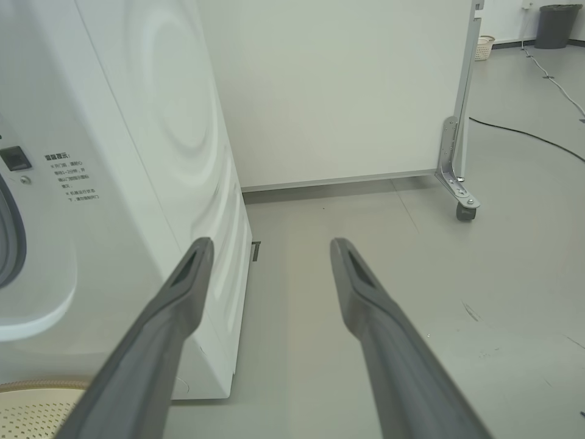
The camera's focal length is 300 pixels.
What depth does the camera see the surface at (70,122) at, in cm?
21.5 cm
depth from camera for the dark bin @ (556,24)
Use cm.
261.0 cm
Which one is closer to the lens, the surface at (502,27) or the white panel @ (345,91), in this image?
the white panel @ (345,91)
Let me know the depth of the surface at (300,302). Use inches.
27.1 in
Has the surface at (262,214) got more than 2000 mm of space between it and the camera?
nope
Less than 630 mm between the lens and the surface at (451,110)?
nope
